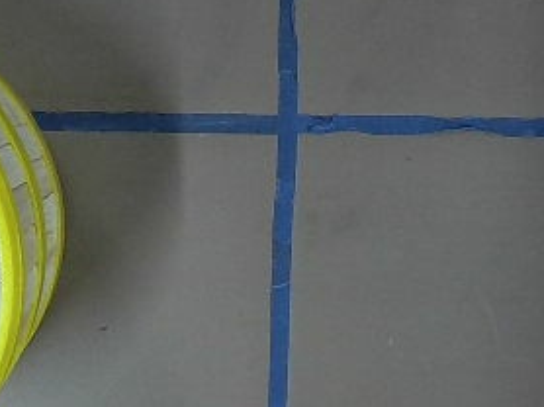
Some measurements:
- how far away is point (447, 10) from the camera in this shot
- Close to 46.7 centimeters.
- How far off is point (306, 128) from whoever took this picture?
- I'd estimate 46.9 centimeters.
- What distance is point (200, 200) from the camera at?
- 47.0 centimeters or so.
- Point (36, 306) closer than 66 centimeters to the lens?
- Yes.
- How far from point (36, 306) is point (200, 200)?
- Best guess: 10.7 centimeters.
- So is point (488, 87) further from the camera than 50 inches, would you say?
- No.
